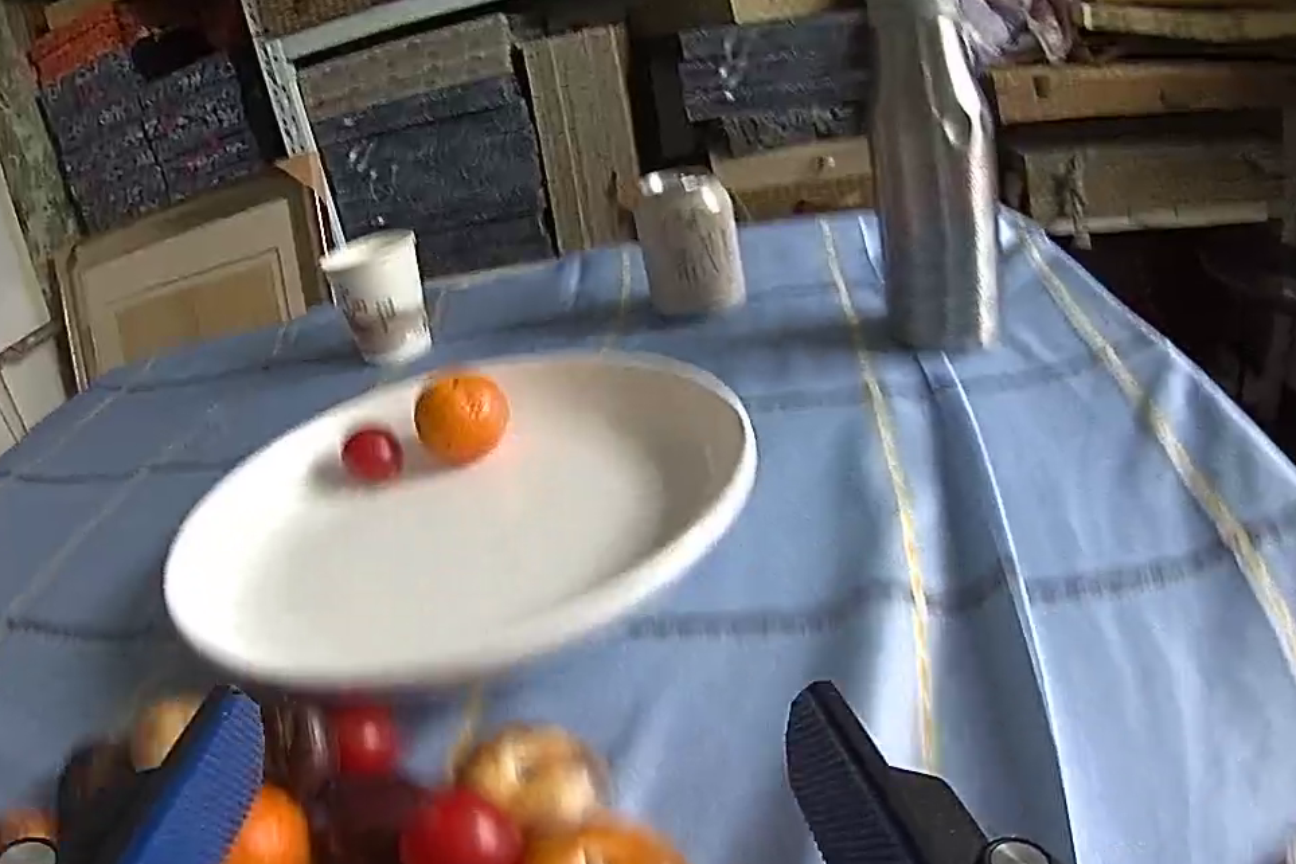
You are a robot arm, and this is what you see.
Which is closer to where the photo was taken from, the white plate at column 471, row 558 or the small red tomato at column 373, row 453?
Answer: Going with the white plate.
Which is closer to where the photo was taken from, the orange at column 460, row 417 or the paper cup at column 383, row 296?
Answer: Going with the orange.
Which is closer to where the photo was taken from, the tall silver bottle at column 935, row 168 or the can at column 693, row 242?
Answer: Going with the tall silver bottle.
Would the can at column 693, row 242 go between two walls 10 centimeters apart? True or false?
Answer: True
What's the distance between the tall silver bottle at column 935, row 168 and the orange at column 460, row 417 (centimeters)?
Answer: I'd say 27.9 centimeters.
